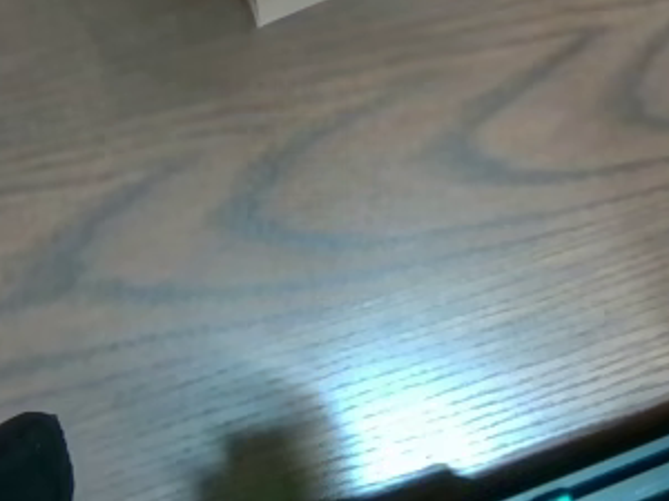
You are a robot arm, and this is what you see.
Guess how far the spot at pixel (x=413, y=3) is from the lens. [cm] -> 35.7 cm
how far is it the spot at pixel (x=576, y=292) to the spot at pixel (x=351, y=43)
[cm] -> 17.3 cm
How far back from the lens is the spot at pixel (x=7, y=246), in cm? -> 35.6 cm
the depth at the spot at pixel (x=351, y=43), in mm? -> 357 mm
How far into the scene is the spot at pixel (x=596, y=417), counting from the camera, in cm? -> 37.4 cm
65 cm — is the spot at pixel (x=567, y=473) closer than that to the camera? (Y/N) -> Y
